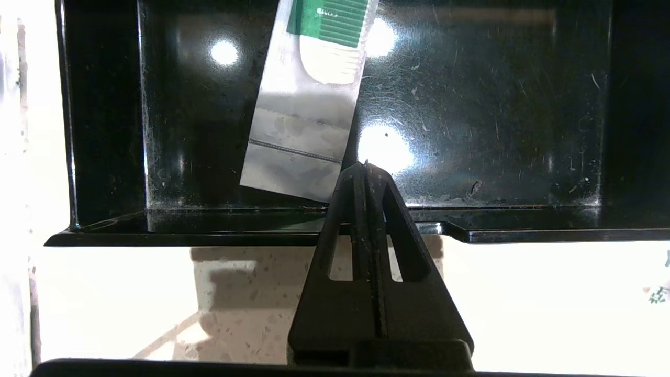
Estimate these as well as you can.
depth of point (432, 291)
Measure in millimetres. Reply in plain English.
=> The estimated depth of point (432, 291) from the camera is 77 mm.
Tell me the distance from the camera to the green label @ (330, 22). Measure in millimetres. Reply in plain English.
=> The estimated depth of the green label @ (330, 22) from the camera is 127 mm.
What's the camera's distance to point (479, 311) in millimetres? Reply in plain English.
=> Measured from the camera, point (479, 311) is 153 mm away.
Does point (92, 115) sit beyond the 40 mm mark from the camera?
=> Yes
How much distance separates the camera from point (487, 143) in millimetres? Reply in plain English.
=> Relative to the camera, point (487, 143) sits at a depth of 138 mm.
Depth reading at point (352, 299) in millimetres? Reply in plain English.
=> Point (352, 299) lies at roughly 75 mm from the camera.
